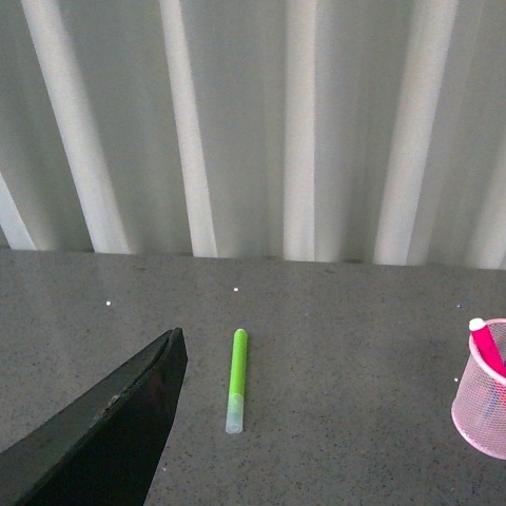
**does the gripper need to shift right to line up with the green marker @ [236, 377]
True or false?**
False

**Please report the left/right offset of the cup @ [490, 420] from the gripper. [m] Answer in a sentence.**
Compared with the fingertips, the cup @ [490, 420] sits off to the side by 0.150 m right.

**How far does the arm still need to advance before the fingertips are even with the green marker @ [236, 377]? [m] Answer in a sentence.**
Projected onto the approach axis, the distance from the fingertips to the green marker @ [236, 377] comes to 0.244 m.

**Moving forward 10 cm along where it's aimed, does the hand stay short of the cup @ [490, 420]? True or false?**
True

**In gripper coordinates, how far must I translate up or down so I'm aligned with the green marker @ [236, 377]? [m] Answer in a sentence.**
In gripper coordinates, the vertical correction needed to align with the green marker @ [236, 377] is 0.260 m down.

